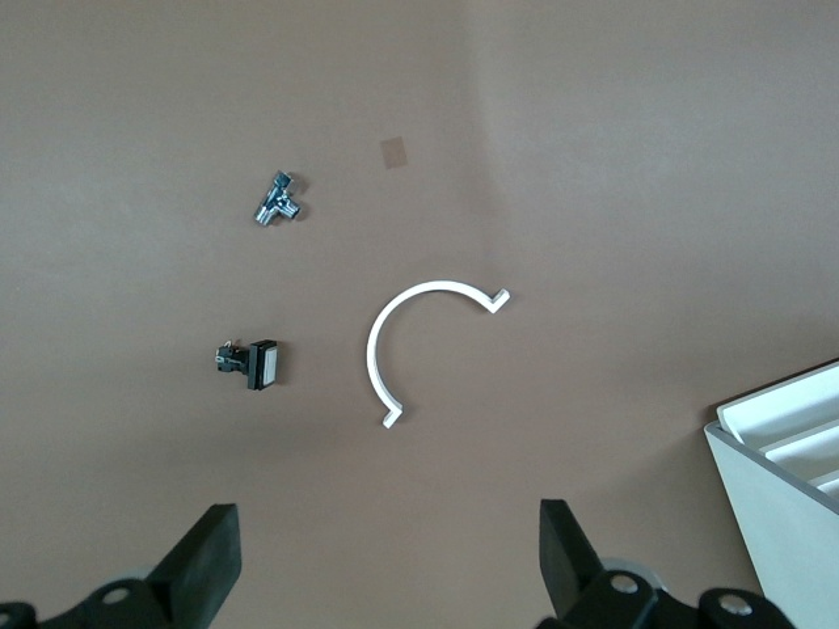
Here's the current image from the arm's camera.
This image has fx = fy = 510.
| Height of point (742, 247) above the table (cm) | 0.0 |
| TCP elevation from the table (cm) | 40.2 |
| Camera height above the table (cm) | 55.5 |
